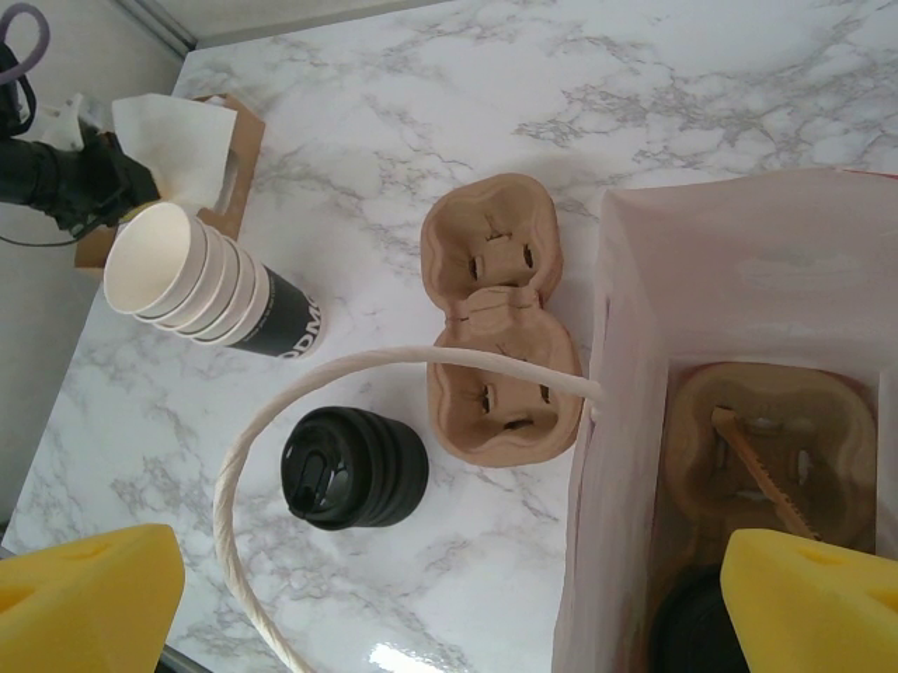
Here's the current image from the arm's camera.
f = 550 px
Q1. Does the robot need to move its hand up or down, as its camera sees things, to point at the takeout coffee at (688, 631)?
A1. down

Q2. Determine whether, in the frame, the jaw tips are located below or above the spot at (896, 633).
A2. above

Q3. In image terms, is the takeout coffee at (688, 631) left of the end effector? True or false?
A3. false

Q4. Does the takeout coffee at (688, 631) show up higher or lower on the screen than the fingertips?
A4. lower

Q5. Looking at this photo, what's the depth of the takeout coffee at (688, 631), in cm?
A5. approx. 23.0 centimetres

